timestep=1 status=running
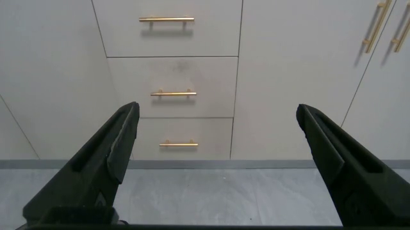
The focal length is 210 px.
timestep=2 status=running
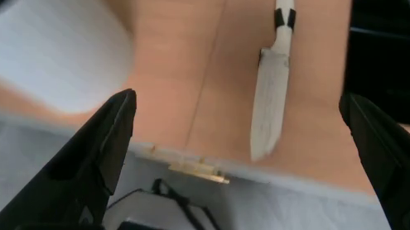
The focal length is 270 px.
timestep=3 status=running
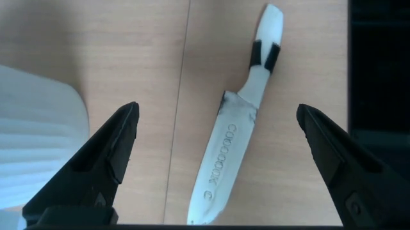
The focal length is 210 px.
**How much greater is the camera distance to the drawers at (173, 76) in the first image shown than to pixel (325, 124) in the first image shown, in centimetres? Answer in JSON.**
{"estimate_cm": 56.5}

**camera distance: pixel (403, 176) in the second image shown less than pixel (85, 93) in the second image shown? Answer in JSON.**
{"estimate": true}

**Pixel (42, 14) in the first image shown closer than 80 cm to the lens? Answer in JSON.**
{"estimate": true}

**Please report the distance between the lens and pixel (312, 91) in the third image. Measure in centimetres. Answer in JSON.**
{"estimate_cm": 21.8}

